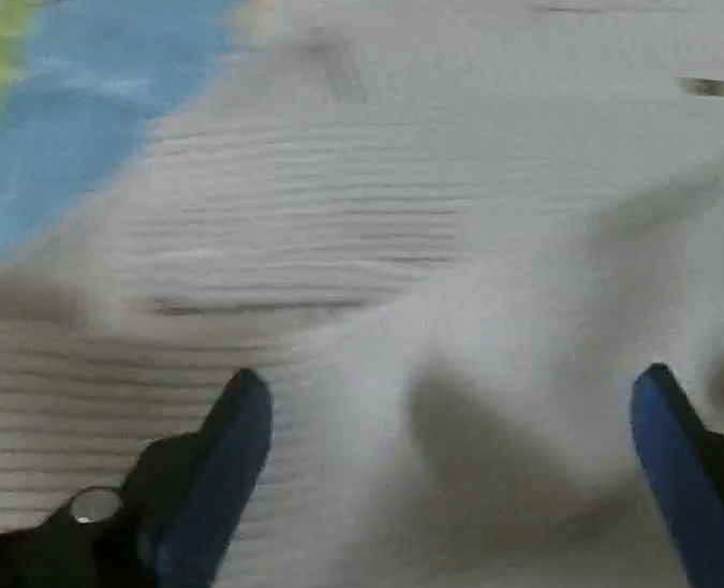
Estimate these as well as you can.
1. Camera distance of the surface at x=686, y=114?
0.224 meters.
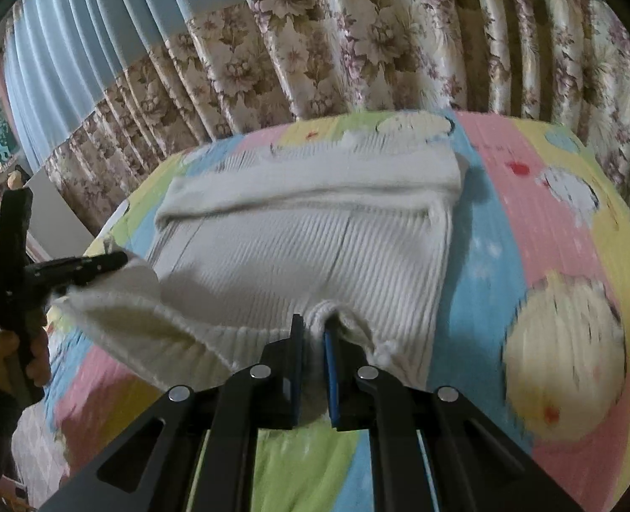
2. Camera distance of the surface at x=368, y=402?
0.068 meters.
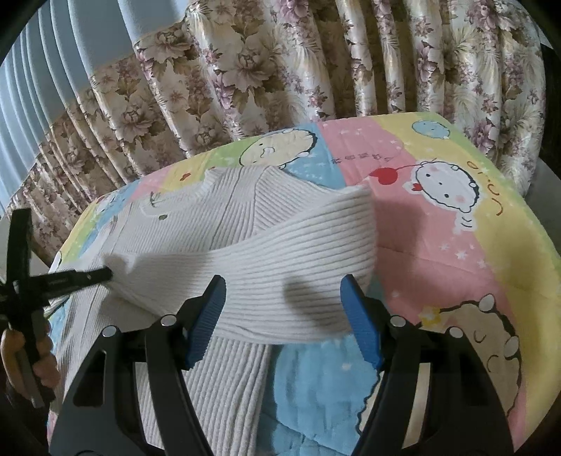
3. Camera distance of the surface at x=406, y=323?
0.070 meters.
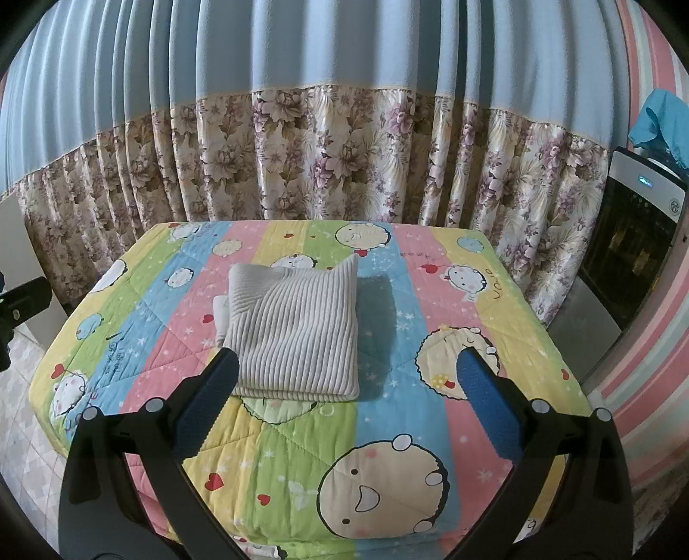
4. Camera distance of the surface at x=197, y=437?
0.066 meters.
